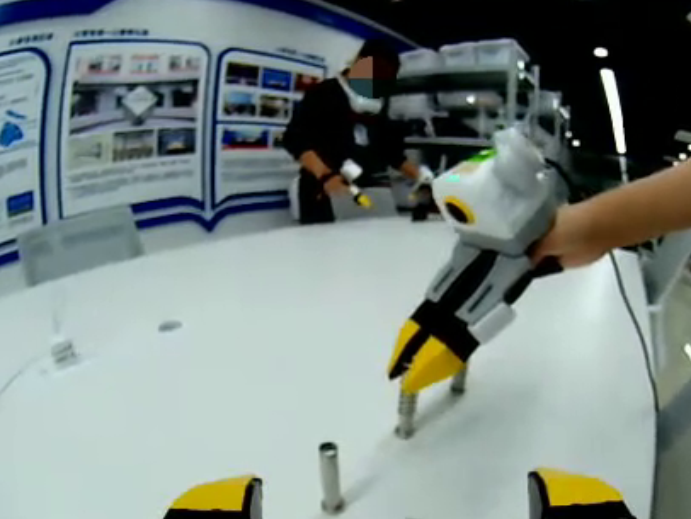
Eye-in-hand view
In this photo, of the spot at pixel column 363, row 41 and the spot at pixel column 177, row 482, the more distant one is the spot at pixel column 363, row 41.
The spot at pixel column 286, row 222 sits two hundred seventy-eight centimetres from the camera.
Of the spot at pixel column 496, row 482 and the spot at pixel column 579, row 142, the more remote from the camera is the spot at pixel column 579, row 142.
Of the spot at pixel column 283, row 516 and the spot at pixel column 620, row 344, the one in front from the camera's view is the spot at pixel column 283, row 516.
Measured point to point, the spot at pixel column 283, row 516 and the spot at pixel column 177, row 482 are nine centimetres apart.
